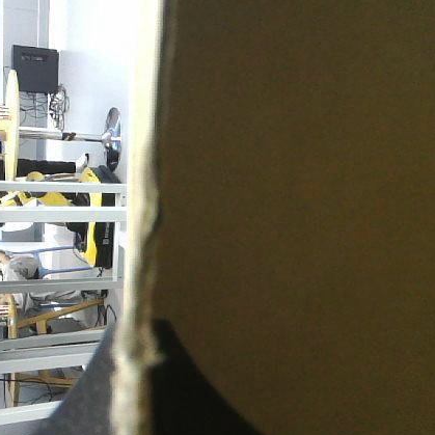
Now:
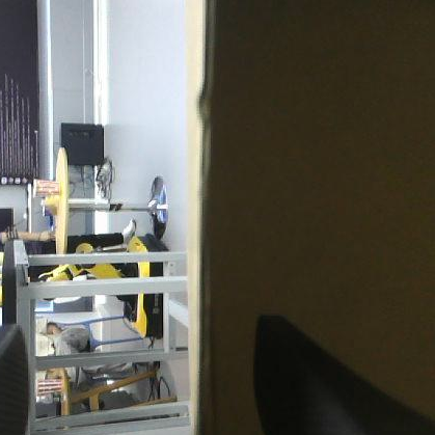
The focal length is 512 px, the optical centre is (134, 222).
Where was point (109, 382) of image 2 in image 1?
[57, 309]
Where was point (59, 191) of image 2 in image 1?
[9, 116]
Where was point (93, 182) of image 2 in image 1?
[46, 110]
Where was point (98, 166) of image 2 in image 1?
[51, 94]
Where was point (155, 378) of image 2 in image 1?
[102, 306]
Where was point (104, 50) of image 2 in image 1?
out of view
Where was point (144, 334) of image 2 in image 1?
[93, 264]
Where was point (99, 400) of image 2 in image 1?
[46, 325]
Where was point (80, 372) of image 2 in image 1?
[28, 298]
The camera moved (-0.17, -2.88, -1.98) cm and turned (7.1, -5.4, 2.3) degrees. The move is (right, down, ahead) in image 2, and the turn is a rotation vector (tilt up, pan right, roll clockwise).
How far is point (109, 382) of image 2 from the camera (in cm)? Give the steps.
Same point in image 1: (57, 309)
Lens distortion: small
Without the rotation = (57, 309) rotated by (-7.1, 5.4, -2.3) degrees = (109, 377)
Disparity in y = 377 - 382 = -5 px, too small to triangulate
Depth by eye: about 365.5 cm
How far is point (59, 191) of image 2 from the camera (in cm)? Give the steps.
Same point in image 1: (9, 116)
Lens distortion: small
Without the rotation = (9, 116) rotated by (-7.1, 5.4, -2.3) degrees = (58, 186)
Disparity in y = 186 - 191 = -5 px, too small to triangulate
Depth by eye: about 307.9 cm
